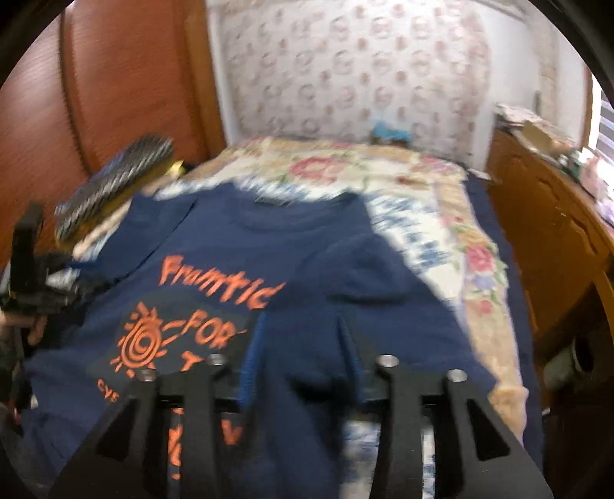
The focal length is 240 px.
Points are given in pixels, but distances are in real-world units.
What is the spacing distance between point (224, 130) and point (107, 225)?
2112 millimetres

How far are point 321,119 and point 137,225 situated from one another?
6.146 ft

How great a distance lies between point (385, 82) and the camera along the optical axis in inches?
54.22

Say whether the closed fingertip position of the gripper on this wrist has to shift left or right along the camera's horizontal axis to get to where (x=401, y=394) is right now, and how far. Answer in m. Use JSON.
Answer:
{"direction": "right", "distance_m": 0.029}

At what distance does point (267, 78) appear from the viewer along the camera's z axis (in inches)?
63.66

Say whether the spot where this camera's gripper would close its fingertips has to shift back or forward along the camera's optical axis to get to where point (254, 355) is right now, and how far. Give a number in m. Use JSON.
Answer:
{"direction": "back", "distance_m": 0.045}

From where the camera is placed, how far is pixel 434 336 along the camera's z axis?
152 mm

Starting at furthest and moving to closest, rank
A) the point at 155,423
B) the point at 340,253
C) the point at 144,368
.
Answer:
the point at 340,253 > the point at 144,368 > the point at 155,423

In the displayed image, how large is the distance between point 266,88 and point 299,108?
0.358m

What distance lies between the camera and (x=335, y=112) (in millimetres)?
1683

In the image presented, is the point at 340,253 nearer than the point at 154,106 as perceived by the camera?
Yes

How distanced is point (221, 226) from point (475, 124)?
2.023 m

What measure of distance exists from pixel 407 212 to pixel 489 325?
38.9 centimetres

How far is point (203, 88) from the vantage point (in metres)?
1.540

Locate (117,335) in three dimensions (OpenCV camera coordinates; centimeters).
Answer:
(-17.4, 7.7, 16.5)

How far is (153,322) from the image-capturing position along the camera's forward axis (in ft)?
0.586

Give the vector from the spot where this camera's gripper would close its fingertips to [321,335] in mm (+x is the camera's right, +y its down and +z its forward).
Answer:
(14, 23, 36)

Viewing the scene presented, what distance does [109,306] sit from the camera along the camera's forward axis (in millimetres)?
189

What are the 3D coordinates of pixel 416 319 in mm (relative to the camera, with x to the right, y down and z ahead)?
(89, 50, 162)

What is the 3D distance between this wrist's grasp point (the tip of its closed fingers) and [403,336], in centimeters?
8.1

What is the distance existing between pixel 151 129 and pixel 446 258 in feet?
4.098

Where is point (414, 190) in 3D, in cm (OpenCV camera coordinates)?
(45.6, -25.3, 84.6)

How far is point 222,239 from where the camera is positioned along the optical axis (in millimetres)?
254

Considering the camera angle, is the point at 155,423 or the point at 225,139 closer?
the point at 155,423

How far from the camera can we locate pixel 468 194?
832 mm

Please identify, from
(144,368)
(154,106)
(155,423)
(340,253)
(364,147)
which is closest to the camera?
(155,423)

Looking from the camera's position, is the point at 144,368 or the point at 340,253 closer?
the point at 144,368
